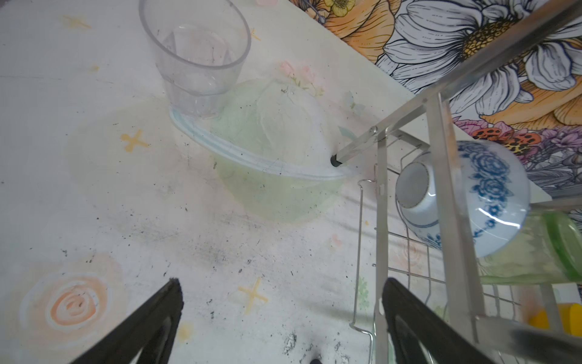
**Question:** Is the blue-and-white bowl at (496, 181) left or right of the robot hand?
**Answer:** right

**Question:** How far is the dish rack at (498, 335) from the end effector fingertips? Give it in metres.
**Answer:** 0.10 metres

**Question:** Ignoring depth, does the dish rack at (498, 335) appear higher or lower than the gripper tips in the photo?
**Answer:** lower

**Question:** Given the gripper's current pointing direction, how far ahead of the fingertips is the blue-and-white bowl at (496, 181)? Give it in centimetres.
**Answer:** 8 centimetres

